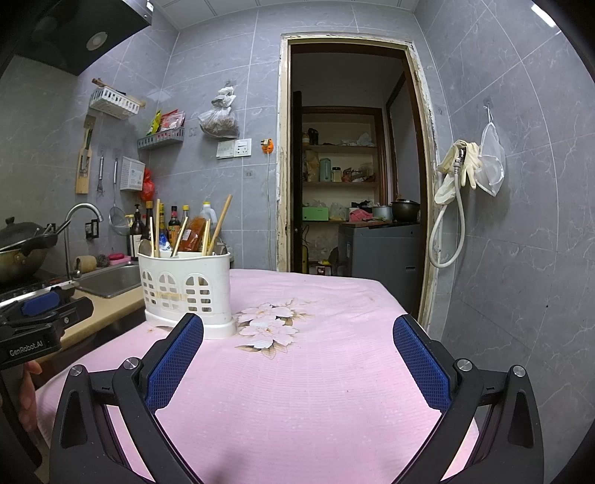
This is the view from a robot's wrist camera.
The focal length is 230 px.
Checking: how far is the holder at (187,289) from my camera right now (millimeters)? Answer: 310
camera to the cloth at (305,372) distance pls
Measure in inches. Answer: 9.6
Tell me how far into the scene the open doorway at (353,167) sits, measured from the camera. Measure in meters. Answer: 2.206
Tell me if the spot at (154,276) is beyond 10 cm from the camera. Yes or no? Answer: Yes.
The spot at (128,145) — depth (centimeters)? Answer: 84.9
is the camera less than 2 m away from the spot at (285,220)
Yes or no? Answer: Yes.
